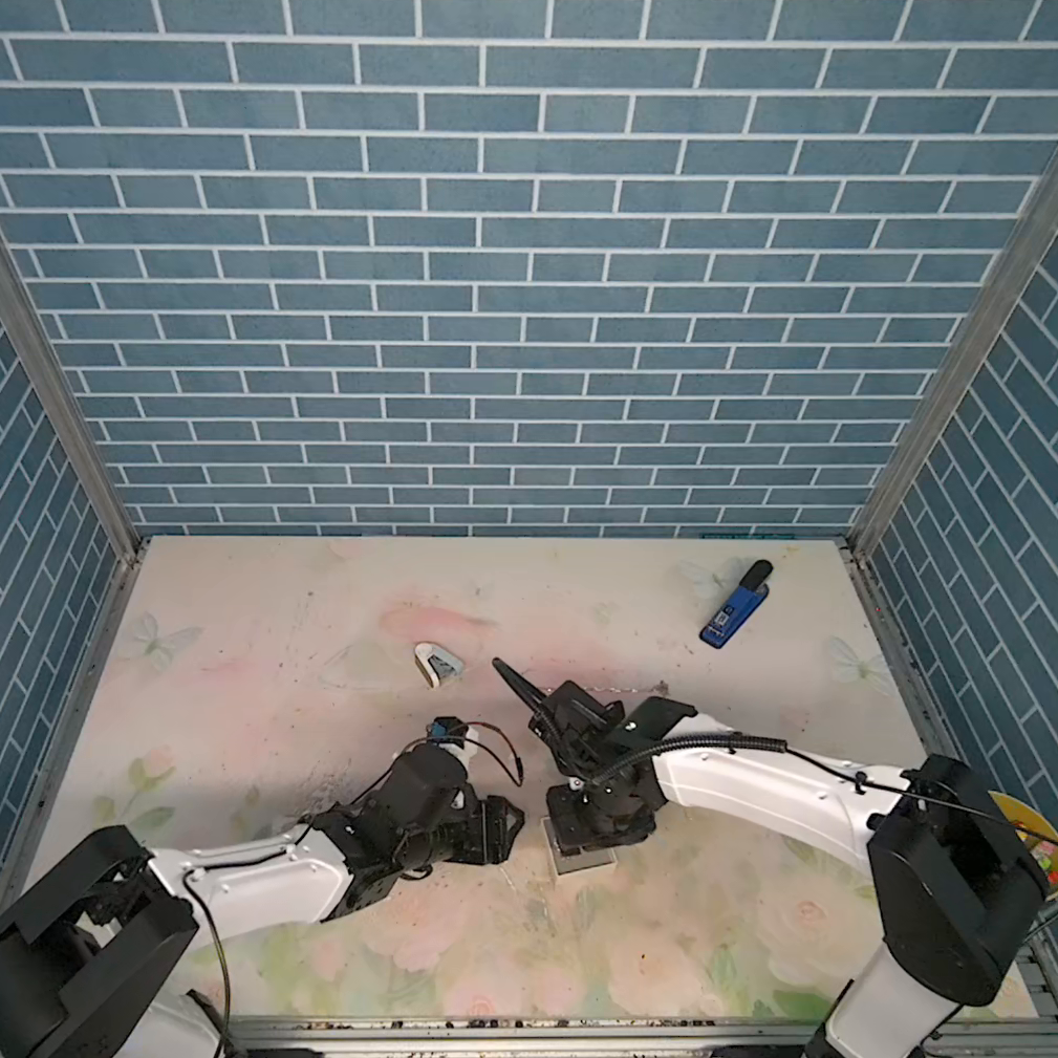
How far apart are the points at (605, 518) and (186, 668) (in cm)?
68.0
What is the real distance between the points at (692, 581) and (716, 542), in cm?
11.8
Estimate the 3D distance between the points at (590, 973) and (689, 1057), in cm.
12.3
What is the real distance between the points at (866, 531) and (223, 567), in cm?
102.6
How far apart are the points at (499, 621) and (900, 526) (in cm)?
64.4
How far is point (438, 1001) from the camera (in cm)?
80.8
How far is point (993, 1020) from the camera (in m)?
0.81
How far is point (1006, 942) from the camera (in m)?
0.47
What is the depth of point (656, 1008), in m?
0.81
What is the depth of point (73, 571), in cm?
112.8
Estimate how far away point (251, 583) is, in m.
1.18
